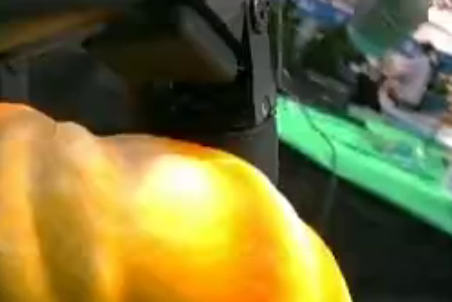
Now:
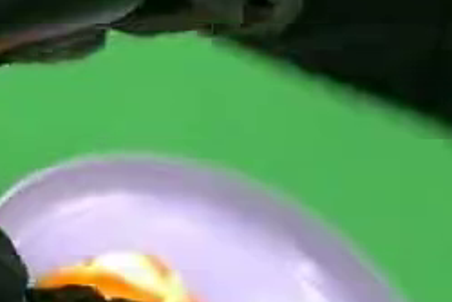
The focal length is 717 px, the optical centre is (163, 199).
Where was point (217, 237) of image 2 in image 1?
out of view
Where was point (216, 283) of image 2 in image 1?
out of view
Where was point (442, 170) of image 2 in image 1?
out of view
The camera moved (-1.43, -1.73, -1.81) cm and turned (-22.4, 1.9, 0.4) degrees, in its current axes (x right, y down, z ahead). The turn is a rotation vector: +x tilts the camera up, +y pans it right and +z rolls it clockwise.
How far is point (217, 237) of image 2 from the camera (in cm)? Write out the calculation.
Same point in image 1: out of view, so can't triangulate
Estimated depth ≈ 35.2 cm
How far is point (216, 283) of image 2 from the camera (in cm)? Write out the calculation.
Same point in image 1: out of view, so can't triangulate
Estimated depth ≈ 32.5 cm
